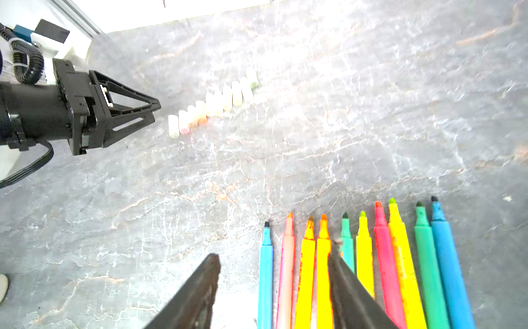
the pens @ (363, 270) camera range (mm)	188
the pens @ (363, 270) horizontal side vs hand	right
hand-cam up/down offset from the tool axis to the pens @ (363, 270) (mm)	down: 93
